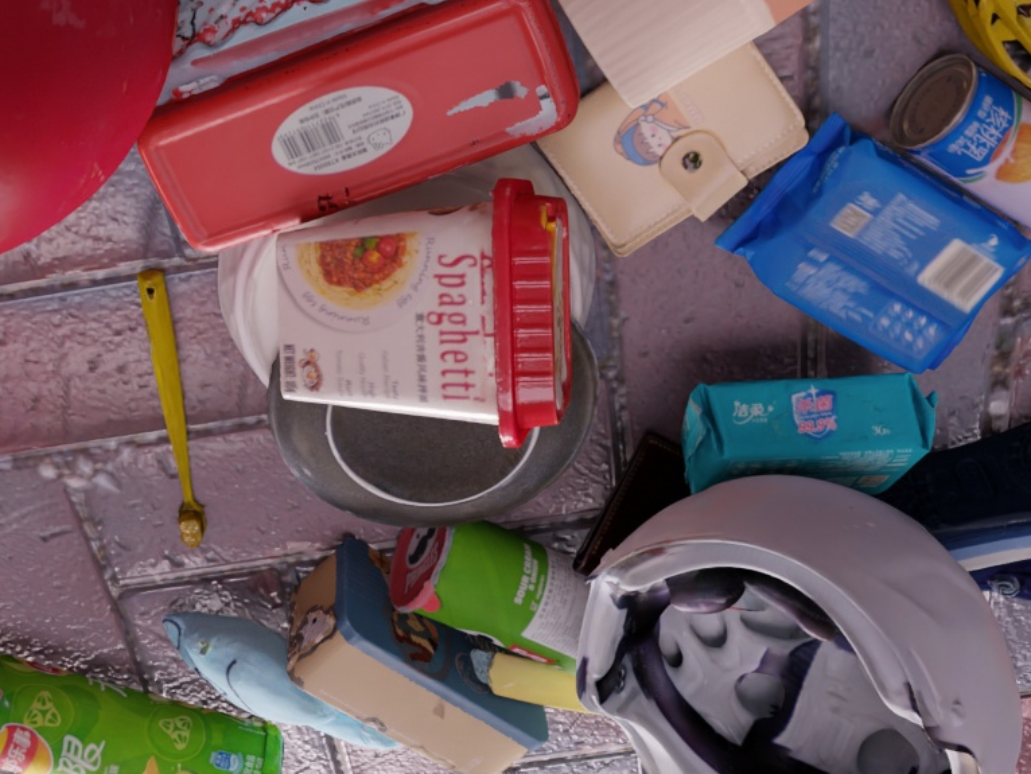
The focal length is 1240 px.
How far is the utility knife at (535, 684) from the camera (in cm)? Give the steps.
Edge pixels: (471, 651), (585, 711)
True span parallel to the image plane ≈ 8.3 cm
Span in pixels = sqrt((585 - 471)^2 + (711 - 651)^2) = 129 px
Depth = focal length * true span / span in pixels = 1240 * 8.3 / 129 = 79.8 cm
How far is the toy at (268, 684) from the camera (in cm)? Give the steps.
Edge pixels: (163, 620), (398, 746)
True span parallel to the image plane ≈ 16.8 cm
Span in pixels = sqrt((398 - 163)^2 + (746 - 620)^2) = 267 px
Depth = focal length * true span / span in pixels = 1240 * 16.8 / 267 = 78.0 cm
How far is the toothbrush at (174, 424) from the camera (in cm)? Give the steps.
Edge pixels: (150, 268), (197, 547)
True span parallel to the image plane ≈ 16.3 cm
Span in pixels = sqrt((197 - 150)^2 + (547 - 268)^2) = 283 px
Depth = focal length * true span / span in pixels = 1240 * 16.3 / 283 = 71.4 cm
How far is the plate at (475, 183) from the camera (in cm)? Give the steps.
Edge pixels: (218, 297), (592, 228)
True span parallel to the image plane ≈ 20.3 cm
Span in pixels = sqrt((592 - 218)^2 + (297 - 228)^2) = 380 px
Depth = focal length * true span / span in pixels = 1240 * 20.3 / 380 = 66.2 cm
